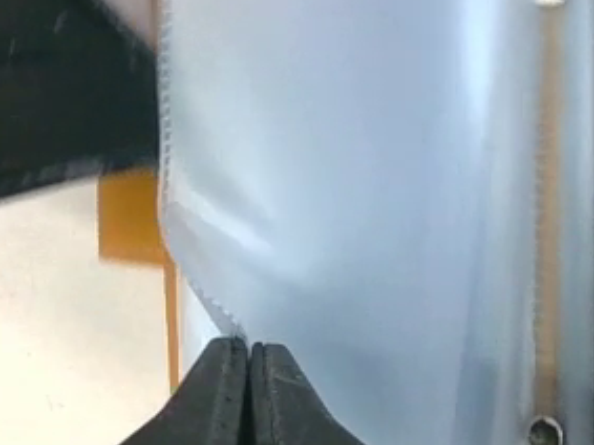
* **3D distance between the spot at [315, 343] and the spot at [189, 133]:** 4.3 cm.
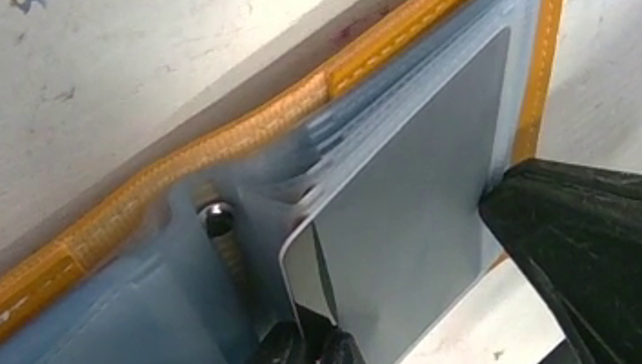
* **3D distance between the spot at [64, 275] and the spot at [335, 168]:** 4.3 cm.
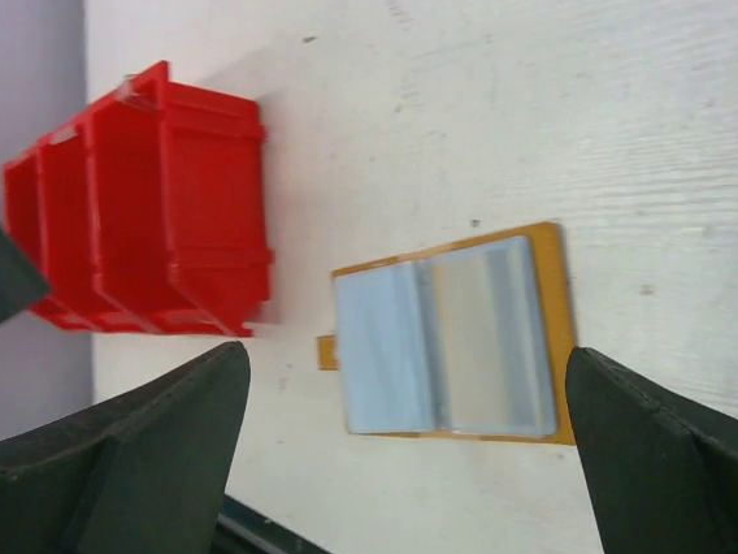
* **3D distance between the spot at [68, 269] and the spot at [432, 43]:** 39.6 cm.
